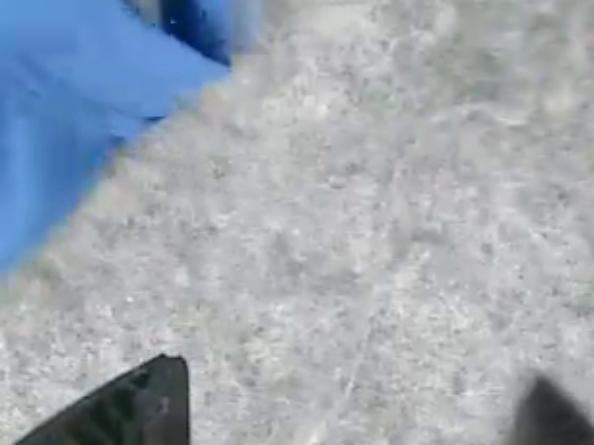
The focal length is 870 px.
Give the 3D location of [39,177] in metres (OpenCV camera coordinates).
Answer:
(-0.055, -0.009, 0.183)

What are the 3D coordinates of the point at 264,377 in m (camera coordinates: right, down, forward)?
(-0.007, 0.036, 0.202)

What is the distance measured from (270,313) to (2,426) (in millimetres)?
69

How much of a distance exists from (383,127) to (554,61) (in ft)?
0.12

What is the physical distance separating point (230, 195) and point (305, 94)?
2.7cm

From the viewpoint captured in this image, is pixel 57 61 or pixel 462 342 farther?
pixel 462 342

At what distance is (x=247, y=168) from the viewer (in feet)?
0.61

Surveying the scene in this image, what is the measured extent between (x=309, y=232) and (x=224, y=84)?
1.46 inches

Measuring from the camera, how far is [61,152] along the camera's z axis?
18.2 cm

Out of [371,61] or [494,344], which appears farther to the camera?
[494,344]

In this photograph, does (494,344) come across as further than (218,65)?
Yes

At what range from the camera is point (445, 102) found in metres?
0.18

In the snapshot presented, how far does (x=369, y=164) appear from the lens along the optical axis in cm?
18.8

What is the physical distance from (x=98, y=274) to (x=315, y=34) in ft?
0.23

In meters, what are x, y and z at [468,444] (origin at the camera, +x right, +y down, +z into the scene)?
(0.041, 0.053, 0.211)

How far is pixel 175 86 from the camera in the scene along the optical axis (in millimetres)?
180

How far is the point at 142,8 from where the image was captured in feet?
0.58

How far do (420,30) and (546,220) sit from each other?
0.166ft

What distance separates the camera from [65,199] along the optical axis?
18.7cm

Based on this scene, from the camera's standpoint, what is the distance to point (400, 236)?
194 millimetres

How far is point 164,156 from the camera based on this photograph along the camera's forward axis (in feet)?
0.61
